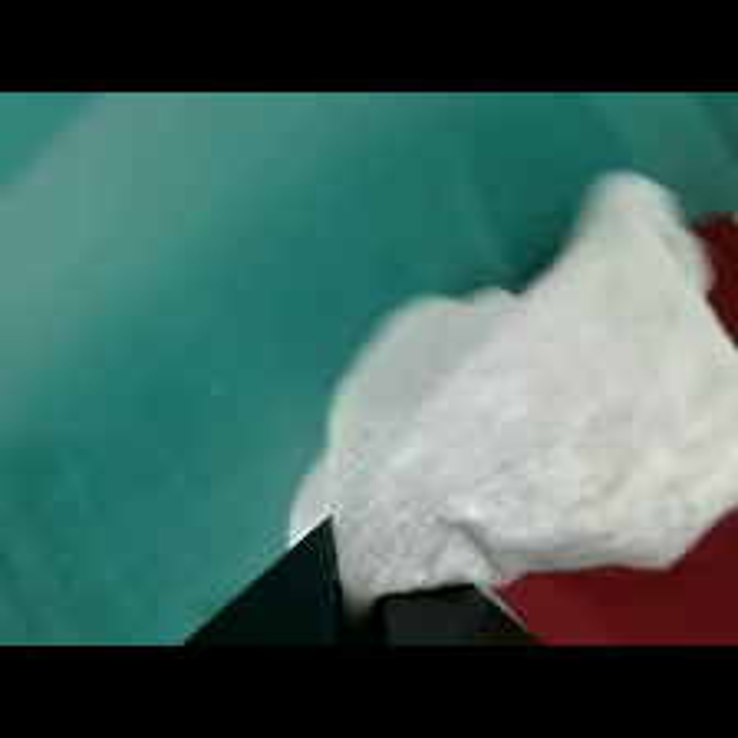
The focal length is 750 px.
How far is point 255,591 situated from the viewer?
0.126m

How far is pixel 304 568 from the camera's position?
13.4 cm

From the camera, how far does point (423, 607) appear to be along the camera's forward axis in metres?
0.119

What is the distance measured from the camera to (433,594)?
123mm
